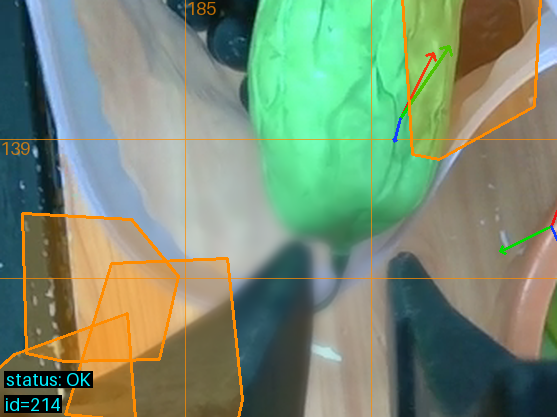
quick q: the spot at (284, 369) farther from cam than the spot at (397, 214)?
no

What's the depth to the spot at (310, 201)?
13.5 centimetres

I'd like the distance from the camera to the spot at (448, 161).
14.8 centimetres

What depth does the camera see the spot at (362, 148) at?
13.0 centimetres

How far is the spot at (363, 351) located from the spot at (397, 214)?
21.4 centimetres

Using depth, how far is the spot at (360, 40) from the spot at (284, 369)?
6.0 centimetres

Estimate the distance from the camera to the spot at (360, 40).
12.8 centimetres

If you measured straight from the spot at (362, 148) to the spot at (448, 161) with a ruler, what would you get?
2.7 centimetres

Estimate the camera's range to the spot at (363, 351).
34.0 centimetres

